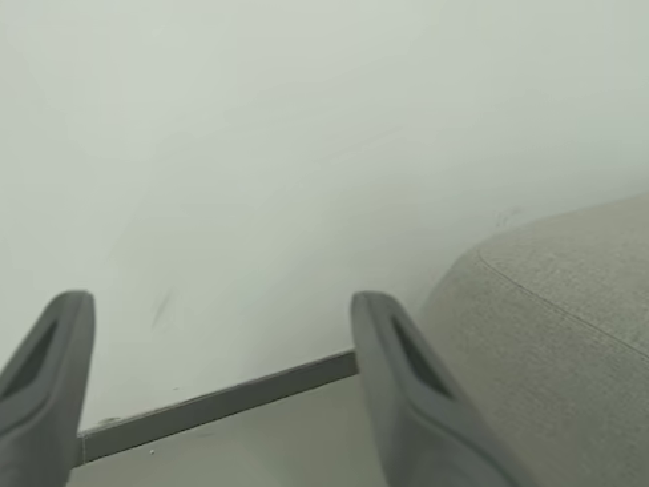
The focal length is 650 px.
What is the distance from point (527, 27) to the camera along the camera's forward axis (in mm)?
898

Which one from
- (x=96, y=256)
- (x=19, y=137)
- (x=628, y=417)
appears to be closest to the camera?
(x=628, y=417)

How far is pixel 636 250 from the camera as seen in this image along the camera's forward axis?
1.952 ft

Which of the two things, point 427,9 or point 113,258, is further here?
point 427,9

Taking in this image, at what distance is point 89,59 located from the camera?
57.9cm

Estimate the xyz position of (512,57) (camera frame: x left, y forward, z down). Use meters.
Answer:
(-0.249, 0.905, -0.248)

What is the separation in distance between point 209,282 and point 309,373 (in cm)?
24.7

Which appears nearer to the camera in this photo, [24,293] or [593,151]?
[24,293]

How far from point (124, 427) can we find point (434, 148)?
0.54m

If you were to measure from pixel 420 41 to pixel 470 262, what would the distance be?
312 millimetres

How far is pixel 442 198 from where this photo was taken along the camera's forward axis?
93.9 cm

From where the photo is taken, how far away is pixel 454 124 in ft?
2.93

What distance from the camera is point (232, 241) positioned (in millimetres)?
756

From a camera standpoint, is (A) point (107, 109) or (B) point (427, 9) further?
(B) point (427, 9)

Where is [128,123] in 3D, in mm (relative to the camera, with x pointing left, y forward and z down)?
(195, 625, -120)

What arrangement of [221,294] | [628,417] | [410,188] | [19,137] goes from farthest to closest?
[410,188], [221,294], [19,137], [628,417]

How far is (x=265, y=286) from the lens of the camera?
0.81 meters

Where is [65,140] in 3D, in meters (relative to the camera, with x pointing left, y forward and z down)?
(0.249, 0.595, -0.100)

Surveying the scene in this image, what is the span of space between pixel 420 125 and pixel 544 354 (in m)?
0.40

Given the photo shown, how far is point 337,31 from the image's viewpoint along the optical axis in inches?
28.53

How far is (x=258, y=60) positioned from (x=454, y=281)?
0.998ft

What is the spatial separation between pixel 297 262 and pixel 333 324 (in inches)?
5.22

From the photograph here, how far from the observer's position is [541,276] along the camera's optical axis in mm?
581
